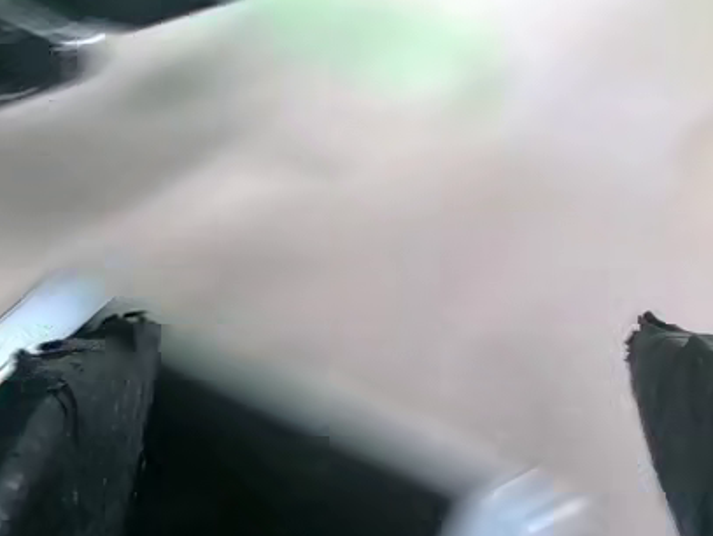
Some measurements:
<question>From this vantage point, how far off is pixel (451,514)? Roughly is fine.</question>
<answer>About 11 cm</answer>
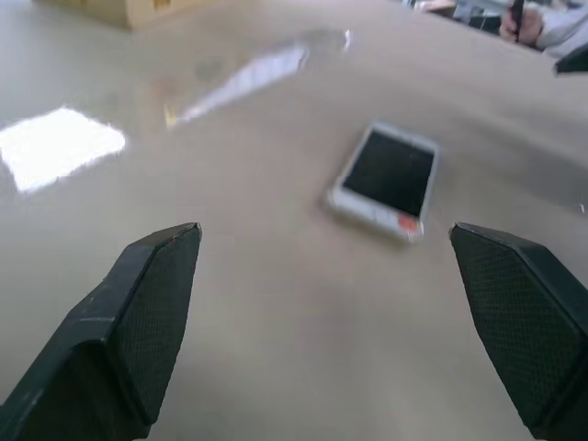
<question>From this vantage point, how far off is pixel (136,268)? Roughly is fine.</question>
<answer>About 7 cm</answer>
